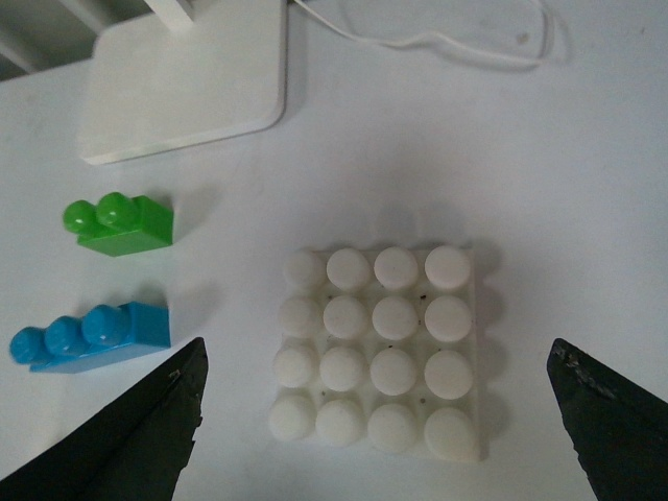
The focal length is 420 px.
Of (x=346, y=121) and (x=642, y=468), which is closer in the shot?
(x=642, y=468)

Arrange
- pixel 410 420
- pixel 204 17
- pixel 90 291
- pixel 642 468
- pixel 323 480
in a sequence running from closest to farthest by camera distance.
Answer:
pixel 642 468 → pixel 410 420 → pixel 323 480 → pixel 90 291 → pixel 204 17

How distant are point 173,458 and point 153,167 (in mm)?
349

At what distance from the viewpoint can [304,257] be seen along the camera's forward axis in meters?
0.28

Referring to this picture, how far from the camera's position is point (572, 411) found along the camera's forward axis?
9.0cm

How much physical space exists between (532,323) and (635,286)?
0.06 m

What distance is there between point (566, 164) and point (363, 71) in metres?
0.17

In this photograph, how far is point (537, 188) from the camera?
27.2 cm

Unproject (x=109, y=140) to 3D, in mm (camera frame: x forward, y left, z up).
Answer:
(387, 212, 108)

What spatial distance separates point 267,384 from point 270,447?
4.0cm

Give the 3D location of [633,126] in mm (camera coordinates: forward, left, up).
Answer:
(265, -192, 83)

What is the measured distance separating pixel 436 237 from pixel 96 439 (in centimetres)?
24.5

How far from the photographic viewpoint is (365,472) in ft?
0.83

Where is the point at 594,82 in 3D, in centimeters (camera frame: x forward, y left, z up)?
(28.0, -17.7, 11.8)

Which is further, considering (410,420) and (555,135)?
(555,135)

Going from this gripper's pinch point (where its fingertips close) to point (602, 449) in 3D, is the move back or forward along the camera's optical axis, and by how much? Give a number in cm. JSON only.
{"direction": "back", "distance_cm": 1.9}

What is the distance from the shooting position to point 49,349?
0.900 ft

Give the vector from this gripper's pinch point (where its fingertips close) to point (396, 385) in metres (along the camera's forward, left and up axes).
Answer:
(0.138, -0.028, -0.052)

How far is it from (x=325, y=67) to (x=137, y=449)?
13.58 inches

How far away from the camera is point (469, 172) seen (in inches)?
11.35

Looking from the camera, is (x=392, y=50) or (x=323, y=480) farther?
(x=392, y=50)

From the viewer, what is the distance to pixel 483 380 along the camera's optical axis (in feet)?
0.81

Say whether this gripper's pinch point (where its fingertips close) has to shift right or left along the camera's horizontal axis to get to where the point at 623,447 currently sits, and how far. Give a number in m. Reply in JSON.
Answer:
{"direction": "right", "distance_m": 0.046}

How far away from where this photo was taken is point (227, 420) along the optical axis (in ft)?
0.94

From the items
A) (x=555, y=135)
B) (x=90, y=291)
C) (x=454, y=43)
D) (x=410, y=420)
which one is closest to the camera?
(x=410, y=420)

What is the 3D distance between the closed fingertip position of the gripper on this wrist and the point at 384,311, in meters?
0.15

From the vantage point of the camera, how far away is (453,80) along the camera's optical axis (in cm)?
31.3
